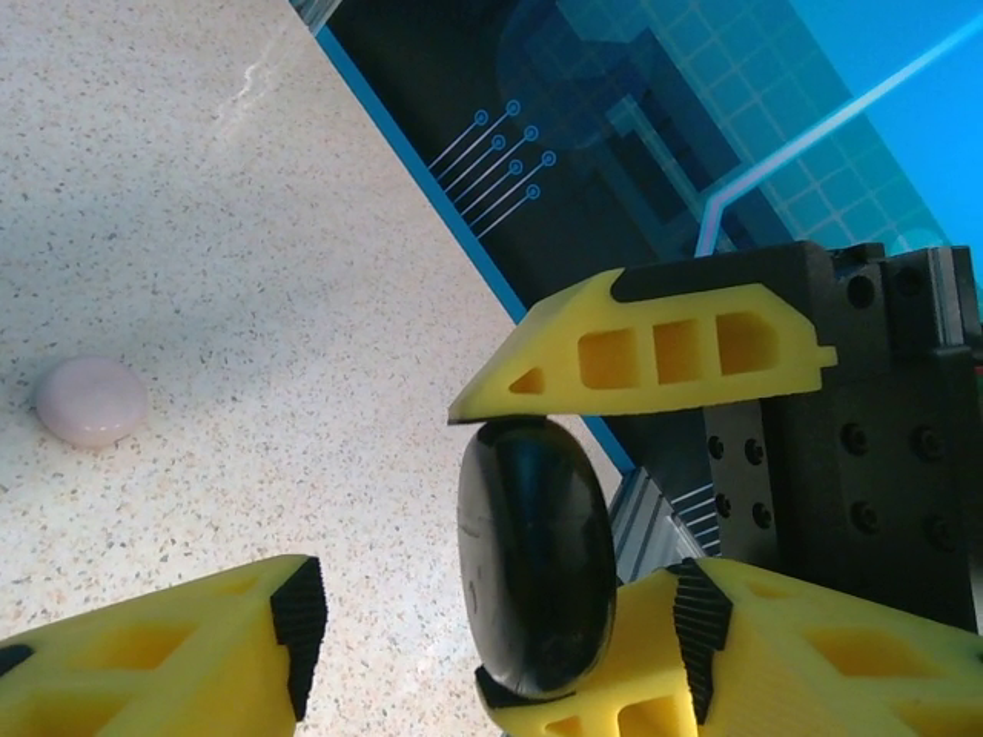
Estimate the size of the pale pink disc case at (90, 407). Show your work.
Actual size ≈ 4.9 cm
Edges: (90, 355), (90, 449)
Size in the image = 449 - 355 = 94 px
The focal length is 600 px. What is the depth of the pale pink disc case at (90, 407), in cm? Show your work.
Distance = focal length × actual size / size in the image = 600 × 4.9 / 94 = 31.3 cm
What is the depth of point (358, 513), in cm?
41.1
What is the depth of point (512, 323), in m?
0.71
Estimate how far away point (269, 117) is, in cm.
56.5
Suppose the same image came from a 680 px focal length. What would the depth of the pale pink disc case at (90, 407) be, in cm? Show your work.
Distance = focal length × actual size / size in the image = 680 × 4.9 / 94 = 35.4 cm
